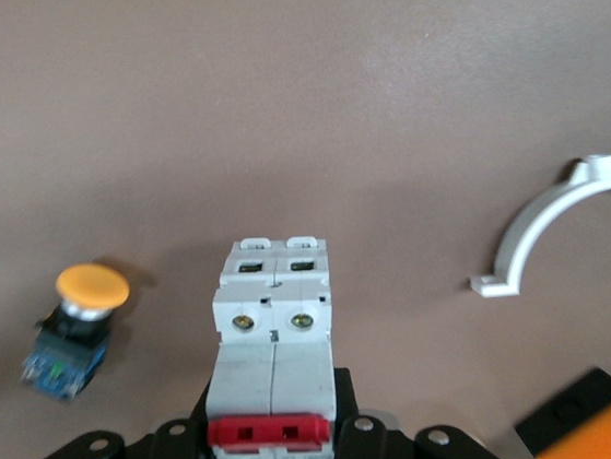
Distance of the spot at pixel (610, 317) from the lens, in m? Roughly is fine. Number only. 0.27
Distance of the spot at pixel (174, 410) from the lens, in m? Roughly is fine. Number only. 0.29
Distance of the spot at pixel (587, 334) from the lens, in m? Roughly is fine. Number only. 0.27
